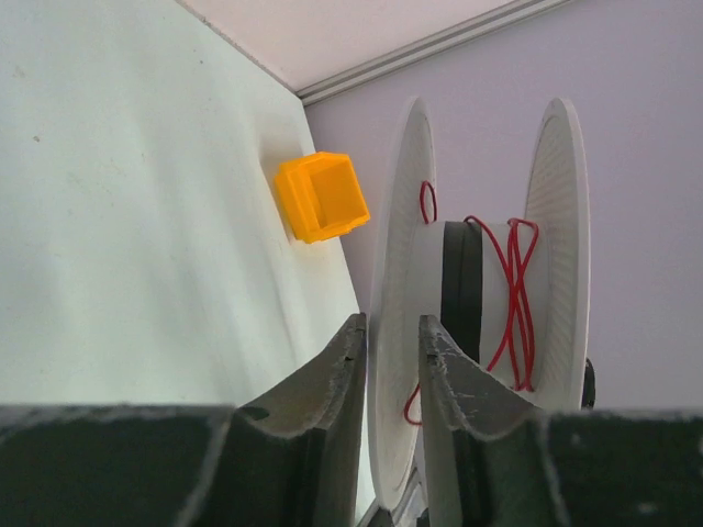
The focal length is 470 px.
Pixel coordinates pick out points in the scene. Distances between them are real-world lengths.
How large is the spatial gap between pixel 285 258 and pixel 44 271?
0.354m

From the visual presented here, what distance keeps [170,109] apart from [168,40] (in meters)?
0.102

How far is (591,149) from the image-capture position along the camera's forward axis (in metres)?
0.807

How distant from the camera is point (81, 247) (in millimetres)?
368

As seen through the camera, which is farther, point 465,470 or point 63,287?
point 63,287

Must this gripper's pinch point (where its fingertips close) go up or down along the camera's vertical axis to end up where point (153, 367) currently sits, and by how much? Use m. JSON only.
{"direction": "down", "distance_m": 0.064}

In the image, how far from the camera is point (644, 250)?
774 mm

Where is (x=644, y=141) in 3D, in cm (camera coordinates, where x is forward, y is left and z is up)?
(77.7, -51.3, 21.5)

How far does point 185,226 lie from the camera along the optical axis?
487 mm

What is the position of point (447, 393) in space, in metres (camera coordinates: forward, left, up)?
(0.082, -0.017, -0.023)

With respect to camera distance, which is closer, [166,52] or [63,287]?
[63,287]

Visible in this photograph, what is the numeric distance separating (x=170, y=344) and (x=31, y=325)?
120 mm

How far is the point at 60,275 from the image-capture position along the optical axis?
13.60 inches

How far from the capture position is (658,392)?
2.503 feet

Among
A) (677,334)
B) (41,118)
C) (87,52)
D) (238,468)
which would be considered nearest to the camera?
(238,468)

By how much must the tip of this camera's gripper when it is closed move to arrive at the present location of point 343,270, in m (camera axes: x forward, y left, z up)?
(0.727, 0.026, 0.006)

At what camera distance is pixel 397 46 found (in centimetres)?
89.1

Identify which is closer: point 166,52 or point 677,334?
point 166,52

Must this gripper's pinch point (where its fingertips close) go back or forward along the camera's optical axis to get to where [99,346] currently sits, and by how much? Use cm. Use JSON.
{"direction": "forward", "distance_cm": 20.7}

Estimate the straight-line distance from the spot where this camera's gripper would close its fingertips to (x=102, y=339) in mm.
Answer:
288

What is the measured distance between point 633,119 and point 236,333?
750mm

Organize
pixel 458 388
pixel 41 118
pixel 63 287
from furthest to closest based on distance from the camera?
pixel 41 118
pixel 63 287
pixel 458 388

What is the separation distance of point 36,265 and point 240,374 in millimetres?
221

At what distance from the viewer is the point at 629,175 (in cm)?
78.5

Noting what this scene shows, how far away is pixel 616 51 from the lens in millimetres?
794

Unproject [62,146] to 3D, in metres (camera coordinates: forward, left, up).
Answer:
(0.380, 0.219, 0.089)

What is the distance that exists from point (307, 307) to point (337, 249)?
8.15 inches
